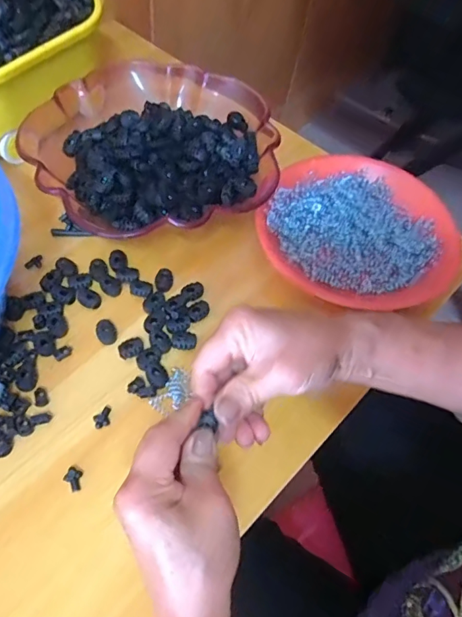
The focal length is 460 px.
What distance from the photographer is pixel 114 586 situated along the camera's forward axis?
29.7 cm

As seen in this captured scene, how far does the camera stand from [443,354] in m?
0.322

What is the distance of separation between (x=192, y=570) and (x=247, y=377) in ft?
0.374

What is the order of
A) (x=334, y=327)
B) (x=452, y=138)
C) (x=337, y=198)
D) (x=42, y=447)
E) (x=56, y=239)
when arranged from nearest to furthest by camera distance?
1. (x=334, y=327)
2. (x=42, y=447)
3. (x=56, y=239)
4. (x=337, y=198)
5. (x=452, y=138)

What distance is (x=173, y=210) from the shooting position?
0.423m

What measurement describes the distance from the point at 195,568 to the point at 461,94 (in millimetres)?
1298

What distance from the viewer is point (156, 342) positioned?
0.391 m

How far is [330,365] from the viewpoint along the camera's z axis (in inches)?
11.45

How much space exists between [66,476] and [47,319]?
13.8cm

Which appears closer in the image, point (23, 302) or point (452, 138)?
point (23, 302)

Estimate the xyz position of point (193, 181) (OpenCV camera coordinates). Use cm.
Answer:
(-3.6, -12.0, 43.9)

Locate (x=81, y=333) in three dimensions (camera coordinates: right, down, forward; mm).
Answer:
(-133, 22, 393)

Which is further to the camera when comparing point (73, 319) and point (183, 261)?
point (183, 261)

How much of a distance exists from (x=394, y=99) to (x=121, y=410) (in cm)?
124.7

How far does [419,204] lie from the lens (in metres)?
0.494

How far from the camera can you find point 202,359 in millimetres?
295

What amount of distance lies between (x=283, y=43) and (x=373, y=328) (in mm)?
1259

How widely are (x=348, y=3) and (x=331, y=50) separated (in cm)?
15.2

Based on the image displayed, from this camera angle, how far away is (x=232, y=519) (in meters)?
0.248

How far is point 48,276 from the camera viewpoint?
1.366ft

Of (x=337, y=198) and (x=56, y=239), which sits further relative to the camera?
(x=337, y=198)

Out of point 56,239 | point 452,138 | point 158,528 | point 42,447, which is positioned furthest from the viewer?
point 452,138

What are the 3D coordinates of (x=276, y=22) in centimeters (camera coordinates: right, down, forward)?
(11.6, -76.0, 126.9)
